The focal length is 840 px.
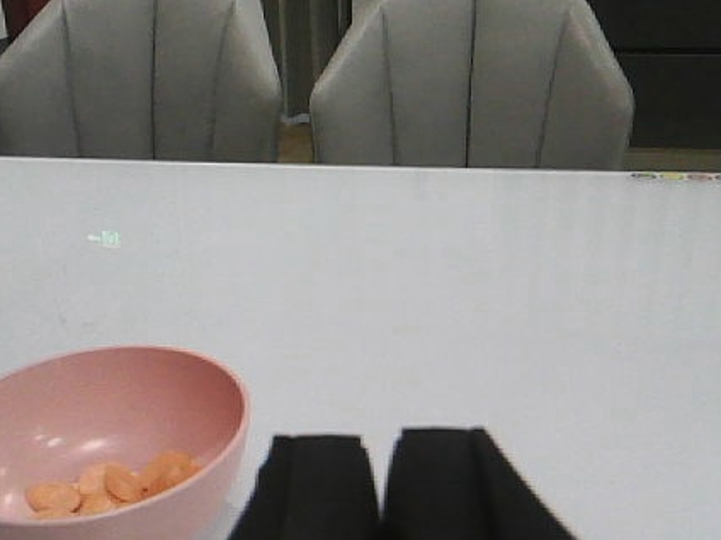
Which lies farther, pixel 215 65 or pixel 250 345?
pixel 215 65

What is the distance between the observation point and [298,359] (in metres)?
0.53

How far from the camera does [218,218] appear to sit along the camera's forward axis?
0.78 meters

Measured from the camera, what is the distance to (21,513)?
370 millimetres

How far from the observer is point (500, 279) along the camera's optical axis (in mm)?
652

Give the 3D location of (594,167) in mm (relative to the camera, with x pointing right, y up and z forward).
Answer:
(339, 149, 1216)

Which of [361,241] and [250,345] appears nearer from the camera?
[250,345]

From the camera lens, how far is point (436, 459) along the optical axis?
0.11 metres

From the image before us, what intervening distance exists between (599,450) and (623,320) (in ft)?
0.54

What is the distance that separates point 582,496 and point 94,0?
1257 millimetres

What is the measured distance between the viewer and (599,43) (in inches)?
48.33

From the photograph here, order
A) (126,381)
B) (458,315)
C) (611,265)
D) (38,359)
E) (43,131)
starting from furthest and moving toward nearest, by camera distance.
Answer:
1. (43,131)
2. (611,265)
3. (458,315)
4. (38,359)
5. (126,381)

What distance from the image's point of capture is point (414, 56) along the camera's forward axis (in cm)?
131.3

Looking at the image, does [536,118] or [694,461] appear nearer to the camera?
[694,461]

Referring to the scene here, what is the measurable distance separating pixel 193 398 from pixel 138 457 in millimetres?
40

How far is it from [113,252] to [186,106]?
2.459ft

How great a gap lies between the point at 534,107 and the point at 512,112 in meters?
0.04

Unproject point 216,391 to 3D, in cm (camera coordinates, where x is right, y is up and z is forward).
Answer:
(-6.9, -5.8, 40.2)

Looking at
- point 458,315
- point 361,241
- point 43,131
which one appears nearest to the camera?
point 458,315

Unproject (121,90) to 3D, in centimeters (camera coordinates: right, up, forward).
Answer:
(-40.3, 30.3, 141.8)

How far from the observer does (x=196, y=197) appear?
83.7 centimetres

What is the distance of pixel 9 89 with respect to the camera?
52.56 inches

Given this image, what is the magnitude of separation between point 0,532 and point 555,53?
1126 millimetres
